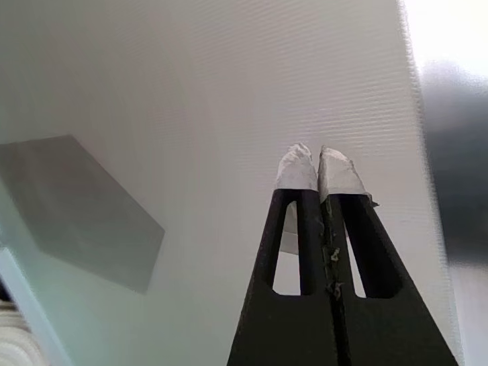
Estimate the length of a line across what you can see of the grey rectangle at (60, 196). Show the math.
True span: about 20.0 cm
Opposite edges: (8, 143), (148, 285)
Apparent span = sqrt((148 - 8)^2 + (285 - 143)^2) = 199 px
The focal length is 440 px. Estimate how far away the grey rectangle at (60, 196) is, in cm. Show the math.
Depth = focal length * true span / apparent span = 440 * 20.0 / 199 = 44.2 cm
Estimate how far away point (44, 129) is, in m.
0.413
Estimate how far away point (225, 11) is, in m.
0.309
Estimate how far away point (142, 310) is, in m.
0.467
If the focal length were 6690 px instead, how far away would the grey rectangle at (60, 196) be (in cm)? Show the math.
Depth = focal length * true span / apparent span = 6690 * 20.0 / 199 = 672.4 cm
